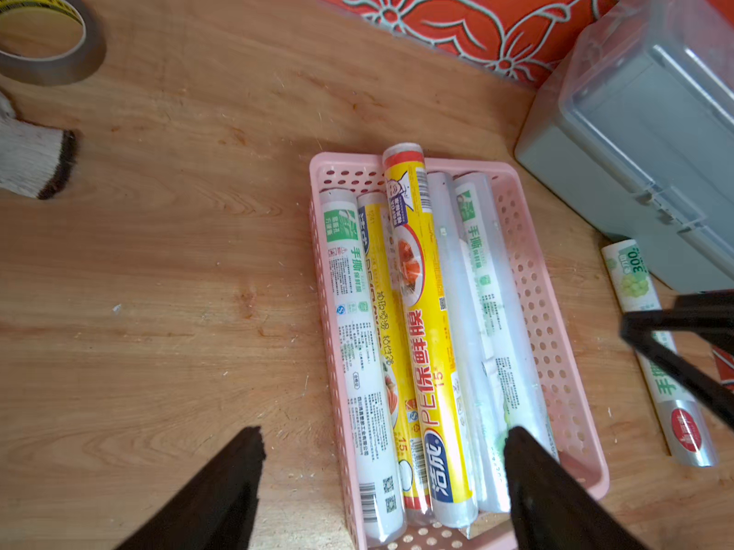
If you stretched a string from the spot at (694,169) straight to the yellow roll @ (430,333), how long would it be in mm? Answer in JSON. Answer: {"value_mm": 413}
Does the spot at (183,88) appear deeper in the image than the yellow roll @ (430,333)? Answer in JSON. Answer: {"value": true}
From the camera, how far is the spot at (655,101) in mm? Answer in JSON. Answer: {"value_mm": 346}
How far does the camera sit from the spot at (566,44) in mm? Answer in JSON. Answer: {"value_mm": 506}
